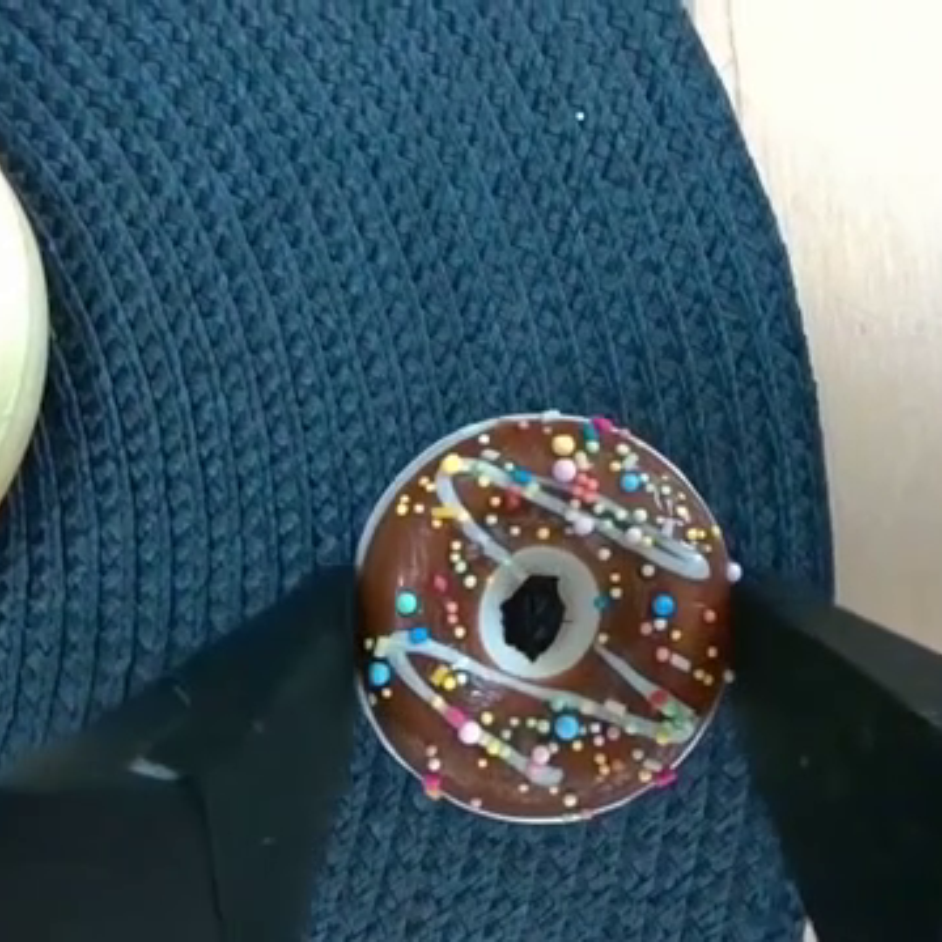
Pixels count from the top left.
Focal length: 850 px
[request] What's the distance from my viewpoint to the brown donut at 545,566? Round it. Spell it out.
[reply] ten centimetres
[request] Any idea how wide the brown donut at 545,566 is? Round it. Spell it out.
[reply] four centimetres
